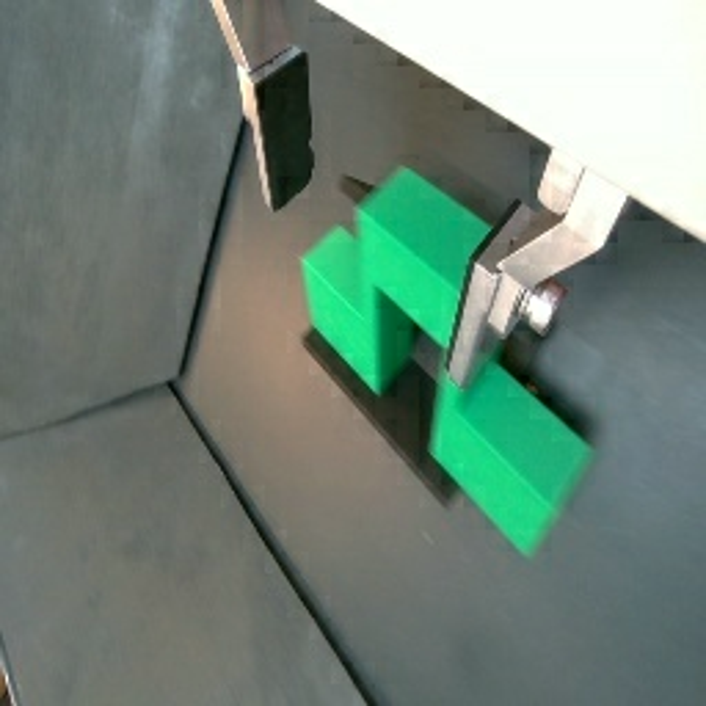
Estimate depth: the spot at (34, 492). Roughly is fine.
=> 41 cm.
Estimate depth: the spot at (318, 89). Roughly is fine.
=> 31 cm.
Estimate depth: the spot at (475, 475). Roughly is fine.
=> 21 cm.
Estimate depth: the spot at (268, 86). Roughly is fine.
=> 14 cm.
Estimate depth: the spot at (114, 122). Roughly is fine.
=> 35 cm.
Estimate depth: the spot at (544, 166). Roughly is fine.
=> 22 cm.
